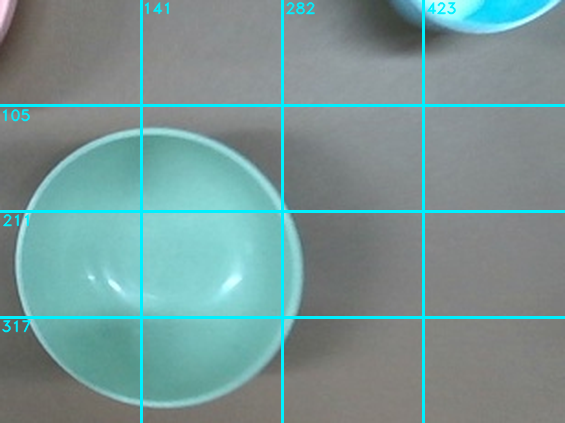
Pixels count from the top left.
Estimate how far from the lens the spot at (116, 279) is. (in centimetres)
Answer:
38.1 centimetres
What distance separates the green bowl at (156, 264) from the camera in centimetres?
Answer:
38.2 centimetres
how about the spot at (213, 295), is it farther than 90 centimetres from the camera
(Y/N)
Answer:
N
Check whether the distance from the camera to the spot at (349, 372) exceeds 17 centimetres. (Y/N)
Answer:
Y
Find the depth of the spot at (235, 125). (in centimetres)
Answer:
38.1 centimetres
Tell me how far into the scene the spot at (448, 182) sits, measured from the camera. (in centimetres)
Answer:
38.6 centimetres
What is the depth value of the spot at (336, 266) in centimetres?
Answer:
39.2 centimetres
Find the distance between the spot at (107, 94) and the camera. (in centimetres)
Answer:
37.8 centimetres
